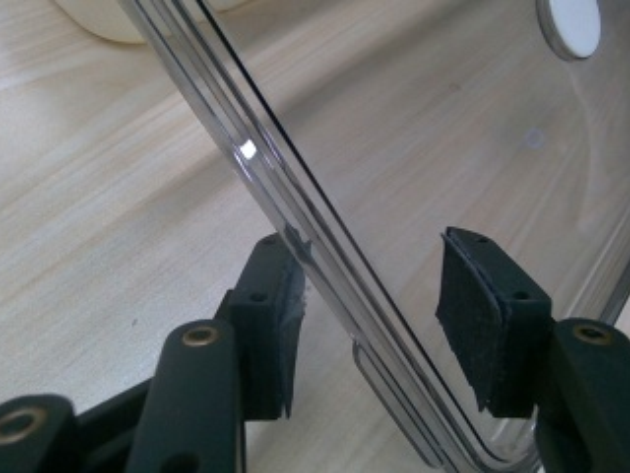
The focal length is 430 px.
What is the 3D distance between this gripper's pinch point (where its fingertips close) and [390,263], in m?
0.047

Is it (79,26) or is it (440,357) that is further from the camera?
(79,26)

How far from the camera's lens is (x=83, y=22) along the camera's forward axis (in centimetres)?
17.3

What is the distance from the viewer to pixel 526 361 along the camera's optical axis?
0.073 meters

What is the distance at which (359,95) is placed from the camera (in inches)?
7.65

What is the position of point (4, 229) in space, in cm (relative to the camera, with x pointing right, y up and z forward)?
(-9.9, 0.2, 14.0)

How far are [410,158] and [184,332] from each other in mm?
137

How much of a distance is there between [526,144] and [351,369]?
140 millimetres

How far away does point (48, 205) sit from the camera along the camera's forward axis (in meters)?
0.145

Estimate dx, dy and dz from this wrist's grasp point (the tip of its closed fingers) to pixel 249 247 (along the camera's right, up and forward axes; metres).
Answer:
(-0.037, 0.004, 0.039)

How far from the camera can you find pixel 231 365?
0.063m

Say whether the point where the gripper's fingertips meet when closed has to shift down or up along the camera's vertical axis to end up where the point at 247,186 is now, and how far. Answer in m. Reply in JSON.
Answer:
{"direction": "up", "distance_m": 0.025}

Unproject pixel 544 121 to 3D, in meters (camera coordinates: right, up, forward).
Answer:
(0.116, 0.058, 0.210)

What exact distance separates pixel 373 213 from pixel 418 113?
6.2 centimetres

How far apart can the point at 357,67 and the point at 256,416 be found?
171mm

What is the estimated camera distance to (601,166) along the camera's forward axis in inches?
7.99

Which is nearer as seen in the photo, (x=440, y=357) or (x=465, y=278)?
(x=465, y=278)

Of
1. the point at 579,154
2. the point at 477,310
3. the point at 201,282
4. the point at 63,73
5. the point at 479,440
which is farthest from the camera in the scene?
the point at 579,154

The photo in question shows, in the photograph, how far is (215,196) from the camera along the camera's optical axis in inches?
6.23

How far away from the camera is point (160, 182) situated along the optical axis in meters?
0.157

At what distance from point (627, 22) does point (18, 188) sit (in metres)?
0.350

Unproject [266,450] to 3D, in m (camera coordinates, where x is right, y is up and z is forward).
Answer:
(-0.014, -0.062, 0.124)

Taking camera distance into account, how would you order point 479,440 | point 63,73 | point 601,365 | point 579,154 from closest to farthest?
point 601,365, point 479,440, point 63,73, point 579,154

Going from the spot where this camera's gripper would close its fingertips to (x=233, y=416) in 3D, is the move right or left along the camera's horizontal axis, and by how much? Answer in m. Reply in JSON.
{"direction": "left", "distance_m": 0.024}

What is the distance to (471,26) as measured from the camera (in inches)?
9.27

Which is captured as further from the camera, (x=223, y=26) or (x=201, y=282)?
(x=223, y=26)

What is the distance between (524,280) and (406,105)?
13.8 cm
